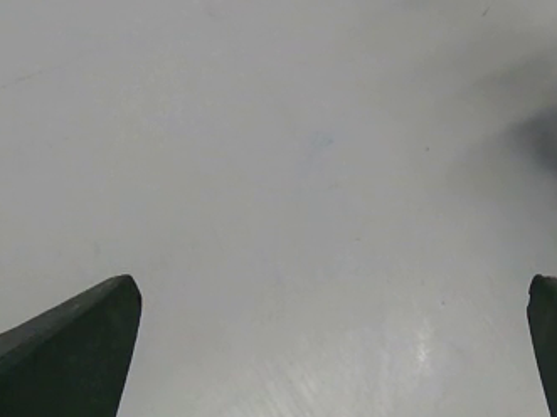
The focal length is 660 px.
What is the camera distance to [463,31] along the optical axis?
56.3 centimetres

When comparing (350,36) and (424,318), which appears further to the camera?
(350,36)

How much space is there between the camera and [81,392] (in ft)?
0.392

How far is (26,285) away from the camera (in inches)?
16.75

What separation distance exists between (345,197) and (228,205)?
0.086 meters

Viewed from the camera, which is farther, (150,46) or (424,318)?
(150,46)

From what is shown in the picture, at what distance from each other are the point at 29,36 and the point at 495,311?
393 millimetres

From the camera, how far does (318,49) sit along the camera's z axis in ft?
1.742

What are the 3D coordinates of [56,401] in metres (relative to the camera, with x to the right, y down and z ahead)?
(-0.036, 0.031, 0.110)

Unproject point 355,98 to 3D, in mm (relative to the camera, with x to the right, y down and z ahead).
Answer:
(62, -87, 518)

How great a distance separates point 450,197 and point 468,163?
0.036 m

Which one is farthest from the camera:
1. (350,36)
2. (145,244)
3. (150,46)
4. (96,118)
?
(350,36)

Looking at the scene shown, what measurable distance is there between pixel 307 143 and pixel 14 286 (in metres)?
0.221

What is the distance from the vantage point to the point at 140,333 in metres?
0.422

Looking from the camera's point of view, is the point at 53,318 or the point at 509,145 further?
the point at 509,145

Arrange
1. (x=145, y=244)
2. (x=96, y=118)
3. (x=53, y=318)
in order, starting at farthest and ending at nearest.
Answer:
(x=96, y=118) > (x=145, y=244) > (x=53, y=318)

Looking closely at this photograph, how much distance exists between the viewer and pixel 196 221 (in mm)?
458

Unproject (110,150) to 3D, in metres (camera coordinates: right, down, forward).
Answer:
(-0.116, -0.040, 0.470)

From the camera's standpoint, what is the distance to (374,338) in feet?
1.453

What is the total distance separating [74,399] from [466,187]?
0.427 metres

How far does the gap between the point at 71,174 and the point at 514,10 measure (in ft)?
1.328

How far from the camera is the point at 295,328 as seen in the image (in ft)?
1.437

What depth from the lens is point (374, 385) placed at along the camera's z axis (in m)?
0.430
